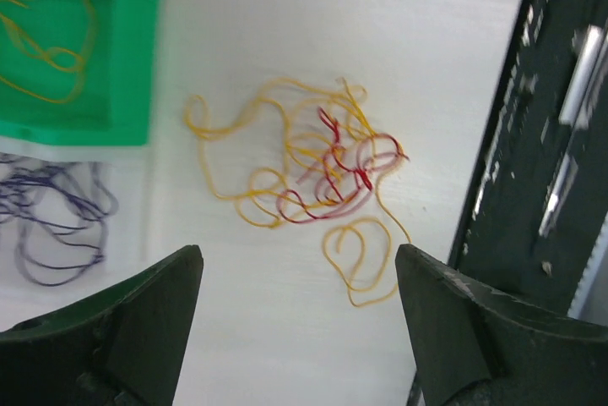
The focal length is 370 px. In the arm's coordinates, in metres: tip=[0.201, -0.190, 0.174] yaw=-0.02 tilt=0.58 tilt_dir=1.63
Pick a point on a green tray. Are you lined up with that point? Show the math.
Green tray: at (122, 78)
Where the gripper would land: (310, 166)
Offset right in the image ≈ -0.128 m
Offset up in the image ≈ 0.070 m
Image right, in the arm's axes = (cos(yaw), sin(yaw)) = (cos(-0.02), sin(-0.02)) = (1.000, -0.020)
Image up, in the arm's axes = (-sin(yaw), cos(yaw)) = (0.020, 1.000)
Move = offset right × image right + offset up × image up = -0.128 × (1.000, -0.020) + 0.070 × (0.020, 1.000) = (-0.127, 0.073) m
New position = tip + move = (0.201, -0.190) + (-0.127, 0.073) = (0.074, -0.117) m
Length of the move = √((-0.127)² + 0.073²) = 0.146 m
Lined up (within 0.02 m)? 0.146 ≥ 0.02, so no
